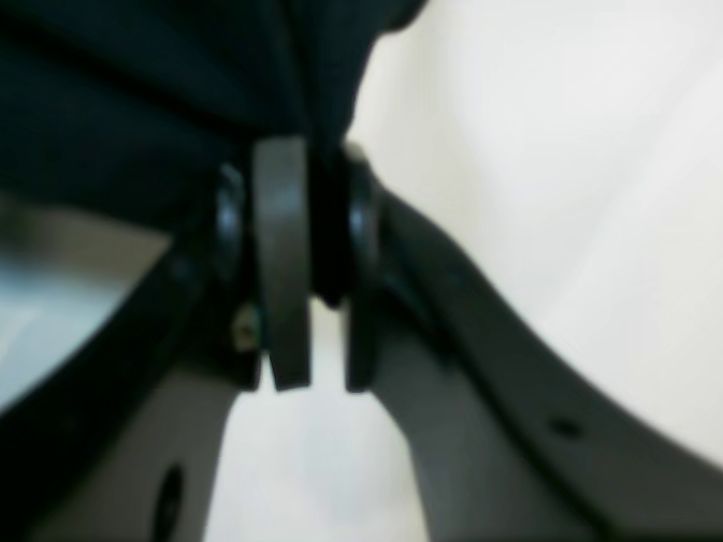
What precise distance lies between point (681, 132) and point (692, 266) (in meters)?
0.054

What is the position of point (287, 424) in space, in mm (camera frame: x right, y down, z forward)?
(-24, 49, 193)

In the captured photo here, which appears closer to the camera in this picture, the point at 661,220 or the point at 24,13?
the point at 24,13

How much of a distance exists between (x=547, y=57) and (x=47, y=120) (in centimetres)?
15.7

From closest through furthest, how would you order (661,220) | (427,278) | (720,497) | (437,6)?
(720,497)
(427,278)
(437,6)
(661,220)

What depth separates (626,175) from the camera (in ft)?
0.733

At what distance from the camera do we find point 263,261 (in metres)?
0.091

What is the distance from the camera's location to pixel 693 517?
0.052 m

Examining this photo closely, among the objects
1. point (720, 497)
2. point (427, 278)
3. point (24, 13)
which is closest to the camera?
point (720, 497)

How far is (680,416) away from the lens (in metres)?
0.261

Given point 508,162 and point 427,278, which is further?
point 508,162

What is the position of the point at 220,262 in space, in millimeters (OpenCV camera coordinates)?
(-21, -1, 85)

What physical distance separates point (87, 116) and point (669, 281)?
0.721 feet

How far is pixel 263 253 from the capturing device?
9.1 centimetres

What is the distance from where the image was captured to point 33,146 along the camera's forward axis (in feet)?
0.438

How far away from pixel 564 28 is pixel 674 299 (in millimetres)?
118

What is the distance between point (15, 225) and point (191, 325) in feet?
0.344

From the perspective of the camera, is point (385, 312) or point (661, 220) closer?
point (385, 312)

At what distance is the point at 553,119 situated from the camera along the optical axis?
0.206 m

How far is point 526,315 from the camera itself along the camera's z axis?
219 mm

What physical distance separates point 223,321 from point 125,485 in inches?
1.20

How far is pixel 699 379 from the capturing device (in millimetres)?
260

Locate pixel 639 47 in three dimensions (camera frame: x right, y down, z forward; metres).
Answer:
(0.099, -0.080, 0.213)
